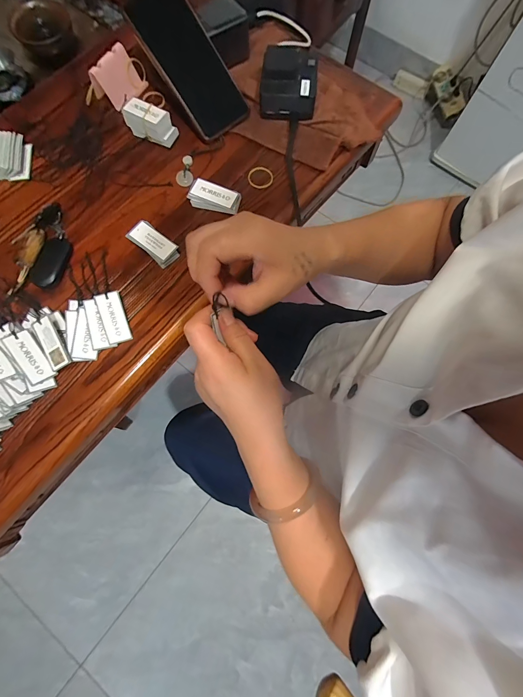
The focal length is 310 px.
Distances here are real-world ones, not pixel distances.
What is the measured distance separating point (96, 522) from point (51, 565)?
184 millimetres

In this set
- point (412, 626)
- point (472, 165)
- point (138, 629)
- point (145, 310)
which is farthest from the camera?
point (472, 165)

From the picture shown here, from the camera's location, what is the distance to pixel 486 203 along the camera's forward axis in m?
0.254

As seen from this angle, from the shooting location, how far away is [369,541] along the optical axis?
0.644 ft

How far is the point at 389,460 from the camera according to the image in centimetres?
20.8

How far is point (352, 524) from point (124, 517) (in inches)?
41.51

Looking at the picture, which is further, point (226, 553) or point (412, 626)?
point (226, 553)

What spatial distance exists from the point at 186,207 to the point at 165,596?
1096mm

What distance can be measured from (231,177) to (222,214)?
60 mm

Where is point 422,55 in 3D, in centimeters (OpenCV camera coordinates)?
(68.6, -125.1, 131.4)

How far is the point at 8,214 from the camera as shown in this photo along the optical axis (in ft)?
1.309

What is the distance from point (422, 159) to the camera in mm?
1294

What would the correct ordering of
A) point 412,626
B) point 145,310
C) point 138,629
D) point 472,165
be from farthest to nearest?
point 472,165 → point 138,629 → point 145,310 → point 412,626

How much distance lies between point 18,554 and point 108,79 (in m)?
1.316

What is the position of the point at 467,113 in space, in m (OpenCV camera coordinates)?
(0.697, -0.797, 1.040)

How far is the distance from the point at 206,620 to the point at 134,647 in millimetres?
212

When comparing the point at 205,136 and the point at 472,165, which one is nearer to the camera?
the point at 205,136

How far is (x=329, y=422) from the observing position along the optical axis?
1.125ft

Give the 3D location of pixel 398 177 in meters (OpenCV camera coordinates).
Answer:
(0.570, -0.711, 1.278)

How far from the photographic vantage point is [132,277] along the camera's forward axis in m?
0.371

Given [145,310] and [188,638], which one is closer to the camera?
[145,310]

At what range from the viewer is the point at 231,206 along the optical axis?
0.376 meters

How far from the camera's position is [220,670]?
3.000 feet
